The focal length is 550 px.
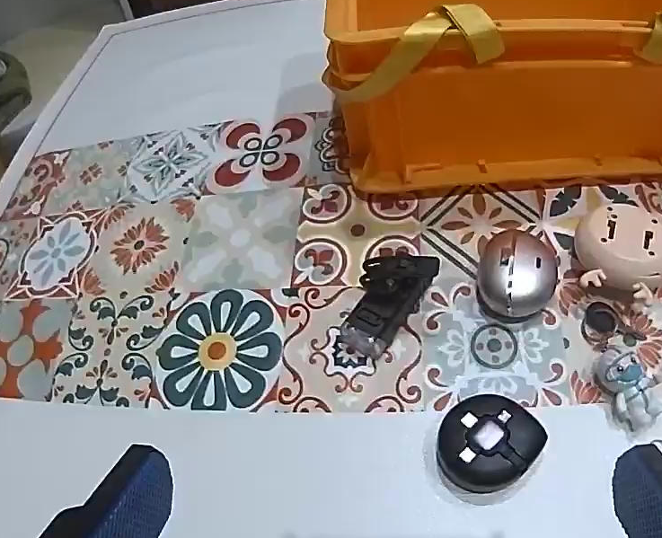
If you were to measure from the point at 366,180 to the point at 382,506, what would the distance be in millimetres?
237

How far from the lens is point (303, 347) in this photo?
1.184 ft

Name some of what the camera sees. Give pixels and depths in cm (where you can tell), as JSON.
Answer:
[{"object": "patterned tile runner", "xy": [85, 260], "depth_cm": 44.7}, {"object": "silver ball", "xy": [518, 276], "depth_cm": 33.0}, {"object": "orange crate", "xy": [516, 81], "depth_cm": 33.3}, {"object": "round black puck", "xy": [489, 449], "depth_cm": 27.3}, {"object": "black gadget", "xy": [386, 305], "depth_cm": 34.2}, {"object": "table", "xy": [310, 63]}]

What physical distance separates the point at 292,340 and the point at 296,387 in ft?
0.11

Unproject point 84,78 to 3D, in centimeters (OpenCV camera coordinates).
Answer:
(-33.1, -25.3, 65.4)

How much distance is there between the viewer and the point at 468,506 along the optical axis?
28.1 centimetres

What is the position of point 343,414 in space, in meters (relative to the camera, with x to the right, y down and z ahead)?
(0.007, 0.088, 0.328)

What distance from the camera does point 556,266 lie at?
0.34m

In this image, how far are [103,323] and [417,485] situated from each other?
0.862ft

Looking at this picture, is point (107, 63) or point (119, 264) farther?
point (107, 63)

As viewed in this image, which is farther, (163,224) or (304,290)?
(163,224)

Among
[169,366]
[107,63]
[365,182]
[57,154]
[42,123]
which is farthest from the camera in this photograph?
[107,63]

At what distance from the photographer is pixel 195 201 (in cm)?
46.4

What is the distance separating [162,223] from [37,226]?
151 millimetres

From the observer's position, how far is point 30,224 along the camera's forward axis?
0.50 meters

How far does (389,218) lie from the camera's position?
16.27 inches

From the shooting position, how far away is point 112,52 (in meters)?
0.68

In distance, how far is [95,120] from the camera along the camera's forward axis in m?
0.58
